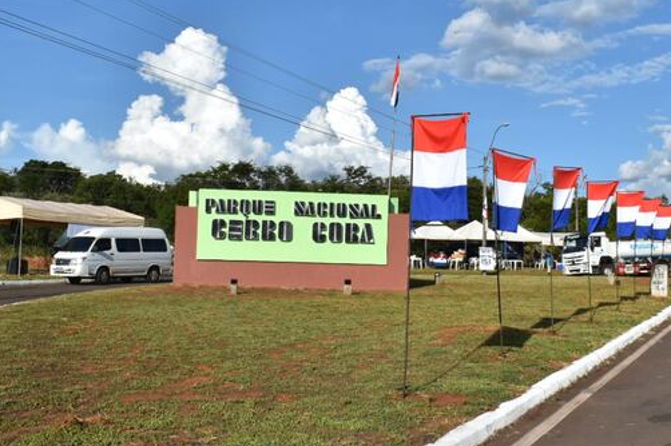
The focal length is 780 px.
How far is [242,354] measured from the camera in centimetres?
1119

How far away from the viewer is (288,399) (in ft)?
26.2

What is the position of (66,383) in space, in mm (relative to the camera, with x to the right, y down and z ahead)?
(-3026, 1815, 8938)

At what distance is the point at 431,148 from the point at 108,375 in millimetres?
4710

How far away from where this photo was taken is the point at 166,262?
108ft

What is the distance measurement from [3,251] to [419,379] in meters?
41.8

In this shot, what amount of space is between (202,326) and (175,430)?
8050 mm

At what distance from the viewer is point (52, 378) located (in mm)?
9256

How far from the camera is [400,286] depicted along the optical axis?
2512 cm

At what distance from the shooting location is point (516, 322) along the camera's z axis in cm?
1568

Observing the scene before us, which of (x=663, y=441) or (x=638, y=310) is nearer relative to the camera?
(x=663, y=441)

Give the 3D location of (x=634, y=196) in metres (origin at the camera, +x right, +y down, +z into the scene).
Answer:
(10.11, -0.88, 25.90)

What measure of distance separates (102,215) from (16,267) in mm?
6725

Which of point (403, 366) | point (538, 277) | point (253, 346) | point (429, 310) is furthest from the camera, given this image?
point (538, 277)

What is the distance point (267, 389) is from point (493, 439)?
8.83 feet

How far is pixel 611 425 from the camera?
7.42 metres

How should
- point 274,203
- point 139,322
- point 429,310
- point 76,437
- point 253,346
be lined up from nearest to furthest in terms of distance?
point 76,437
point 253,346
point 139,322
point 429,310
point 274,203

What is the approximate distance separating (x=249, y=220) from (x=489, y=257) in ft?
77.7

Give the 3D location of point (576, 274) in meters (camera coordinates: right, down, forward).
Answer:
(13.65, 2.92, 43.46)

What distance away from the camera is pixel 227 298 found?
21.6 metres

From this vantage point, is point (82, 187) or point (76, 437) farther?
point (82, 187)

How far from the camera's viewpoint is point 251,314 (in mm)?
17116

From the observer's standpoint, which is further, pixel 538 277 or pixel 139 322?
pixel 538 277
